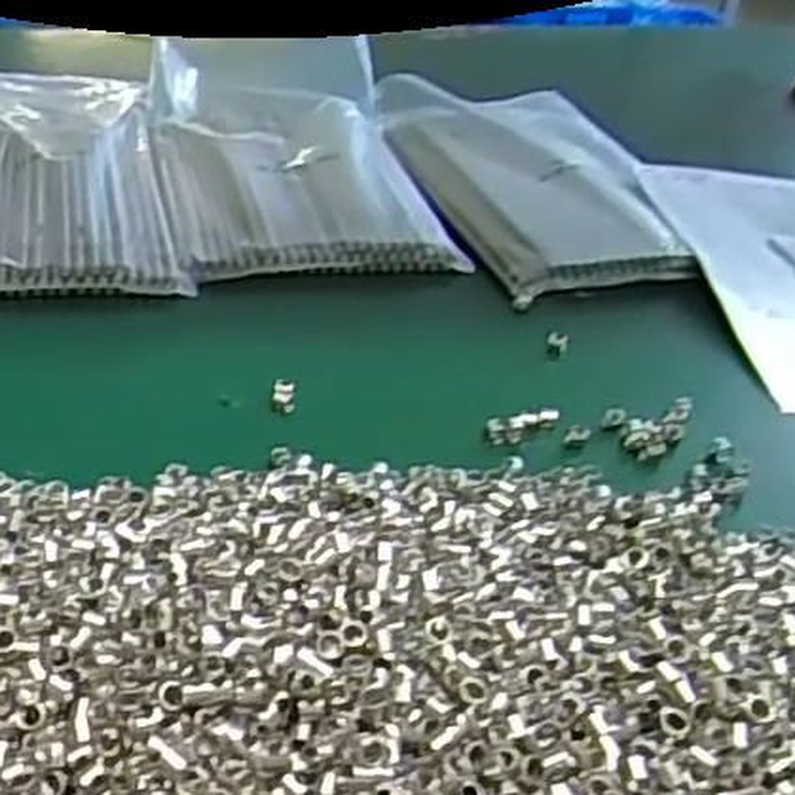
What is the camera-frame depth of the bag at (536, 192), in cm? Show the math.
Edge pixels: (377, 85), (695, 274)
Real span across the line of sight ≈ 26.9 cm
Span in the image = √((695 − 377)² + (274 − 85)²) = 370 px
Focal length ≈ 1150 px
Depth = focal length × real span ÷ span in the image = 1150 × 26.9 ÷ 370 = 83.6 cm
